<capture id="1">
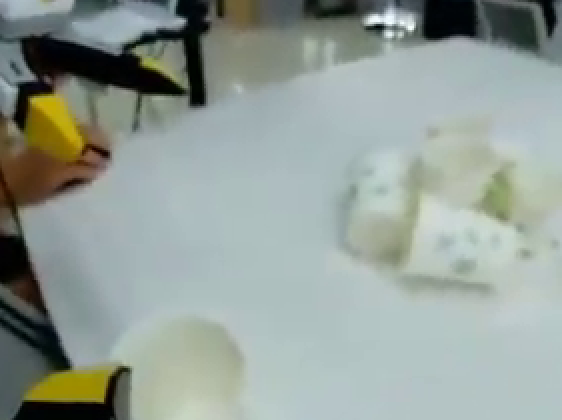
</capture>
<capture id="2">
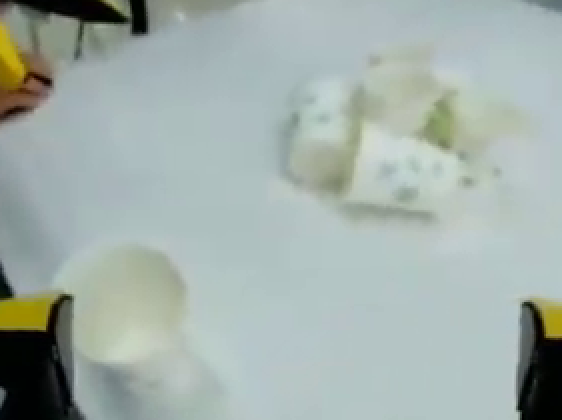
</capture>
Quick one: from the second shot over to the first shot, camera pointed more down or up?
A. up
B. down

A. up

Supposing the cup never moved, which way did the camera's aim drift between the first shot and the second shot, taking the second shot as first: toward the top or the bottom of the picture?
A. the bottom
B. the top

B. the top

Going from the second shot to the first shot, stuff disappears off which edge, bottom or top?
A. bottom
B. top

A. bottom

